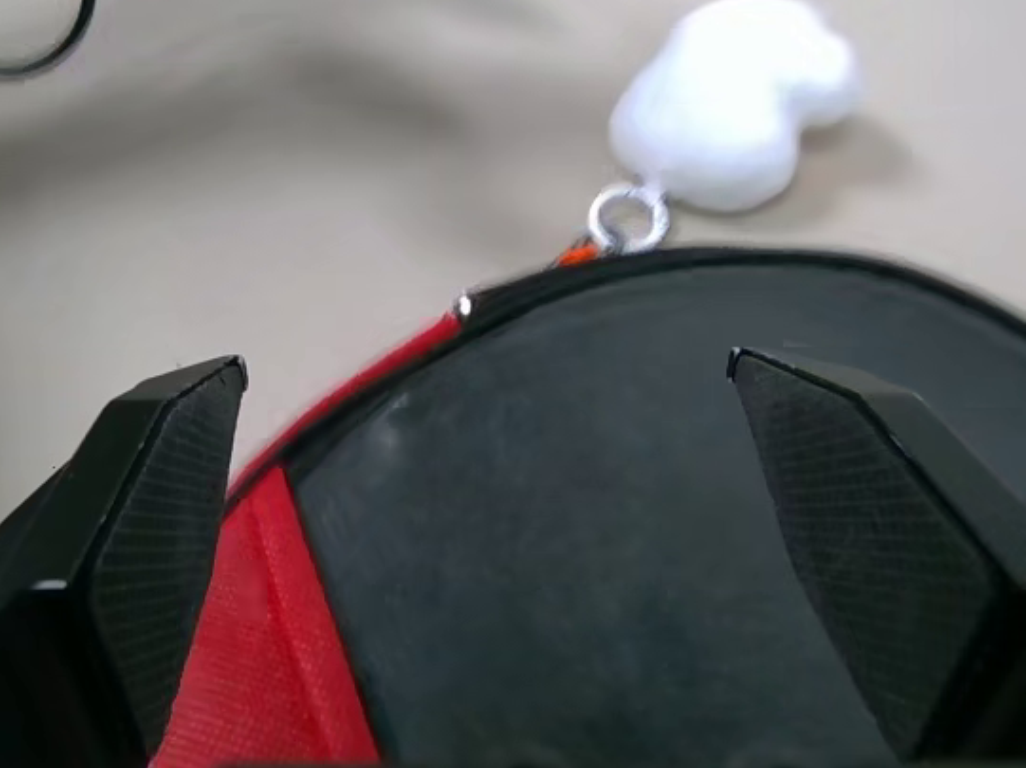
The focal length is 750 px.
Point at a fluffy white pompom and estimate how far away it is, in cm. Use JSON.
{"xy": [750, 71], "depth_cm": 20.6}
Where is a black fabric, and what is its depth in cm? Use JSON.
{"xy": [556, 571], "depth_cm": 14.3}
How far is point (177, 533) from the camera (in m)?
0.077
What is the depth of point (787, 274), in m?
0.179
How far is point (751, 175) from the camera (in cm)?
20.2
